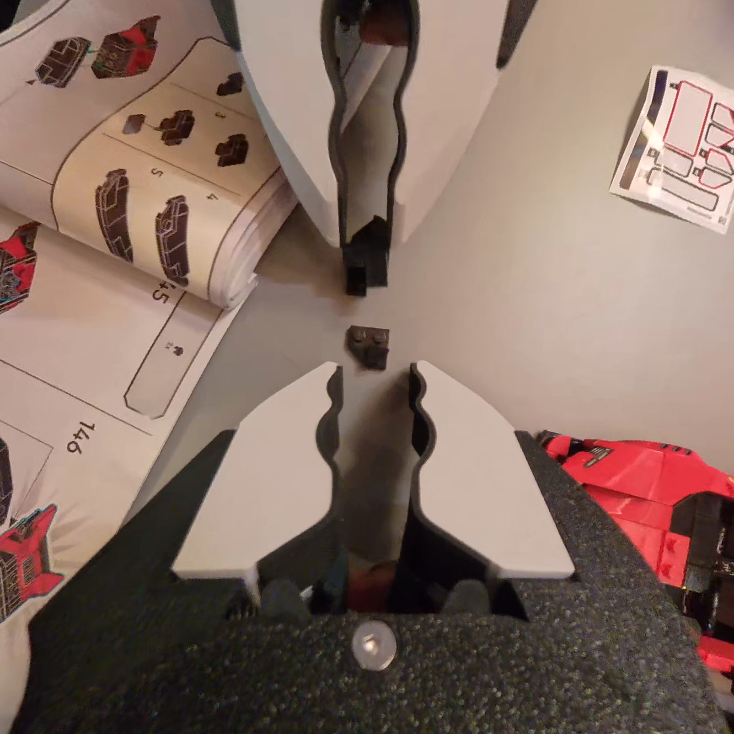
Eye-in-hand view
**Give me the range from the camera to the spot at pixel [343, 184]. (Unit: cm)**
It's about 11.9 cm away.

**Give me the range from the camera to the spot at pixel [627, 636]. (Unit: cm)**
It's about 5.1 cm away.

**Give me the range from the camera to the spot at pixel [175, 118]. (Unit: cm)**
It's about 14.9 cm away.

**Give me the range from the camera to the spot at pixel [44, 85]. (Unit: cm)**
It's about 14.7 cm away.

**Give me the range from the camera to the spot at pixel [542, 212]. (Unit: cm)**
It's about 15.9 cm away.

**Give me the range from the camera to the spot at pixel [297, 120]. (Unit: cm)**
It's about 10.9 cm away.

